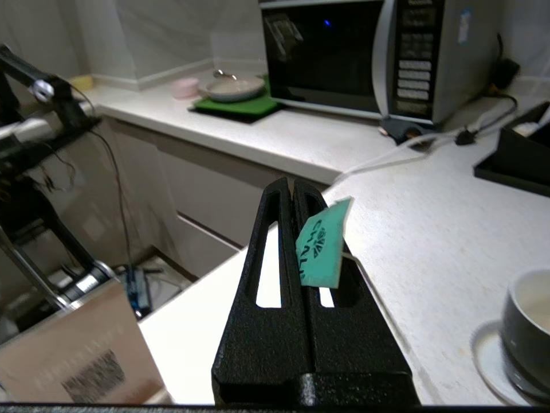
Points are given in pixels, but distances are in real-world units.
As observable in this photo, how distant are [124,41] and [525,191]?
1.415 meters

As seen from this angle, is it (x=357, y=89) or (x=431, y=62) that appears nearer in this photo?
(x=431, y=62)

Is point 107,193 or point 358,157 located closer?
point 358,157

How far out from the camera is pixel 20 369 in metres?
0.247

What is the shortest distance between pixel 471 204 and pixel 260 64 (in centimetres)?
116.8

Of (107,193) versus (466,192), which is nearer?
(466,192)

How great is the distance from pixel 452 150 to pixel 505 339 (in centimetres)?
51.9

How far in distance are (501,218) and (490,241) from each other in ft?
0.216

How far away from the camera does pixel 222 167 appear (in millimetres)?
1069

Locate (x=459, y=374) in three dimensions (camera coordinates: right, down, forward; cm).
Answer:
(18.2, 16.6, 37.1)

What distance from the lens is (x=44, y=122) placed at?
1.252 meters

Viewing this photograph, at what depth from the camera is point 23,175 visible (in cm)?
105.2

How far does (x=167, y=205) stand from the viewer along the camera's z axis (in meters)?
1.470

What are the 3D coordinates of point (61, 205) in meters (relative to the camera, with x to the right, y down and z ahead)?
(-0.845, -0.002, 1.435)

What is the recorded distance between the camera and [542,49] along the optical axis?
0.918 metres

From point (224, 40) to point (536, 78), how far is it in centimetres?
116.5

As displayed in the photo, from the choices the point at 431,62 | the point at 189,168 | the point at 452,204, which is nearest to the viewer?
the point at 452,204

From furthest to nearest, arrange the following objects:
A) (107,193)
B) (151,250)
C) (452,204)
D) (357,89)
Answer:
1. (151,250)
2. (107,193)
3. (357,89)
4. (452,204)

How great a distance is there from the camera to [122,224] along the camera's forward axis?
5.492 feet

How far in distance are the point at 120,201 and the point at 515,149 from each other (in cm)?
147.7

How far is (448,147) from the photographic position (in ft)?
2.589

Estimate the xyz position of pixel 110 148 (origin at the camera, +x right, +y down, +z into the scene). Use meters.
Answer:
(-0.679, -0.236, 1.516)

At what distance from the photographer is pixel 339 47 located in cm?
87.7
